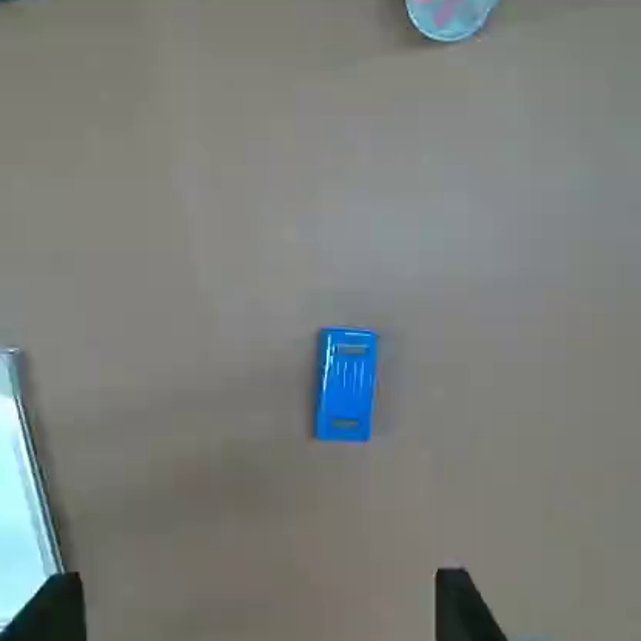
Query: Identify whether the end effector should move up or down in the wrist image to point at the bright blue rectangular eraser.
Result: Up
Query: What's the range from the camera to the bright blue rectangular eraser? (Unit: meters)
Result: 0.562 m
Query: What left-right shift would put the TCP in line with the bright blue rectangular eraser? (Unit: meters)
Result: 0.055 m right
